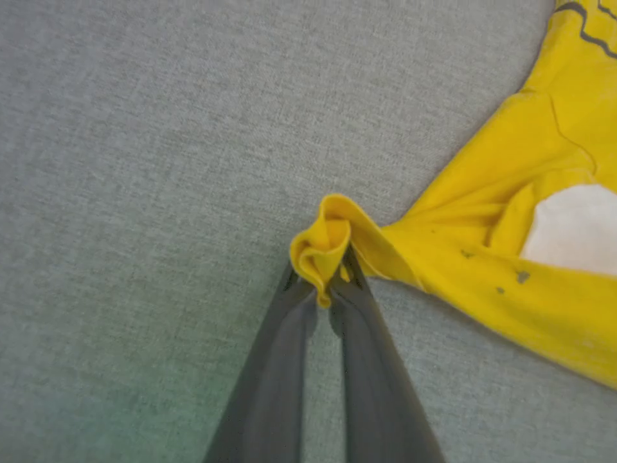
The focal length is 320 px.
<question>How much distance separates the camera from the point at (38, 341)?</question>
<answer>approximately 0.090m</answer>
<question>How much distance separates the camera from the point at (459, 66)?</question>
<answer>approximately 0.129m</answer>
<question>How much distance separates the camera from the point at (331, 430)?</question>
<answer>approximately 0.099m</answer>
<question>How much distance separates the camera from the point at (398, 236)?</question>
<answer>approximately 0.104m</answer>
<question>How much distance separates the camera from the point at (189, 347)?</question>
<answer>approximately 0.096m</answer>
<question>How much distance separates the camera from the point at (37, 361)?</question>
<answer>approximately 0.089m</answer>
